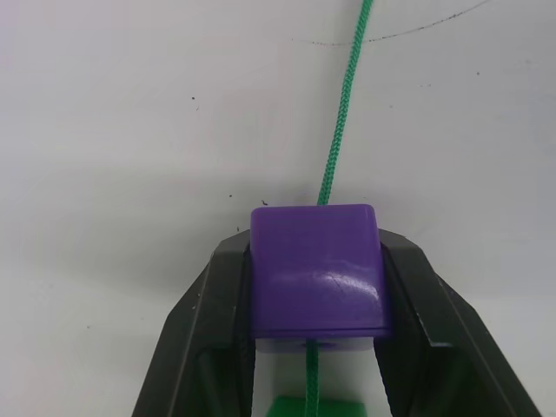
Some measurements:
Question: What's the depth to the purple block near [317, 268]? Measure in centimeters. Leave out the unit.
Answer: 7.2

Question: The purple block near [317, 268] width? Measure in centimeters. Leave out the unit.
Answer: 2.7

